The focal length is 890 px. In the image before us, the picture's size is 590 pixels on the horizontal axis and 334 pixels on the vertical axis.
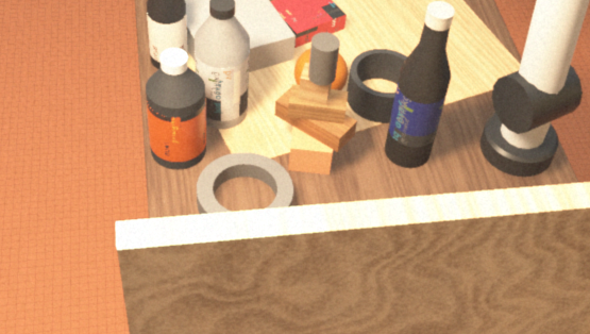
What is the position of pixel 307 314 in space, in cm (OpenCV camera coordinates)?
(0.9, 9.9, 59.5)

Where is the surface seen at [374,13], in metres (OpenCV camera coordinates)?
(0.118, -0.228, 1.319)

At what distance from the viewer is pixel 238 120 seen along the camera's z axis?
1.145m

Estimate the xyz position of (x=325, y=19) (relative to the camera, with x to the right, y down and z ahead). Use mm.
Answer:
(44, -208, 1257)

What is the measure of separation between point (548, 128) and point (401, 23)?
0.308 metres

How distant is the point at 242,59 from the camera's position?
107.0 centimetres

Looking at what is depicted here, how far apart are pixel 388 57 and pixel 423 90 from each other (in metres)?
0.184

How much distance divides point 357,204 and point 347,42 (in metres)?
0.759

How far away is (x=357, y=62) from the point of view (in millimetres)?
1174

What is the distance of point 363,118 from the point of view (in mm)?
1173

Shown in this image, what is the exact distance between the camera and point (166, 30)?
3.783ft

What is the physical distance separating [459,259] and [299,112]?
519 millimetres

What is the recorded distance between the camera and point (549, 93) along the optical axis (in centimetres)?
104.1

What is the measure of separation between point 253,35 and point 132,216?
747mm

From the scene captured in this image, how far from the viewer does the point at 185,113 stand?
1027 millimetres

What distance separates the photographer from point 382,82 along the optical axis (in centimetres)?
122.2

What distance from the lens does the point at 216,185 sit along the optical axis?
3.516 feet
